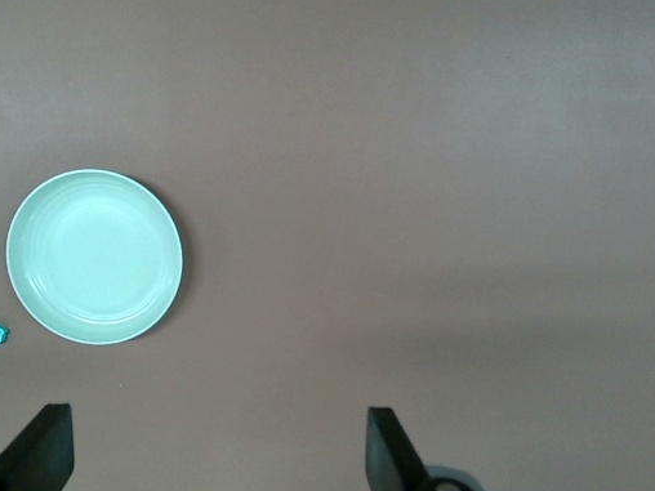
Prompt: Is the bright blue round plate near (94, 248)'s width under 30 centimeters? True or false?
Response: true

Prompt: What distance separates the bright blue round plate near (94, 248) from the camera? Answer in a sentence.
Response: The bright blue round plate near (94, 248) lies at roughly 57.3 centimeters from the camera.

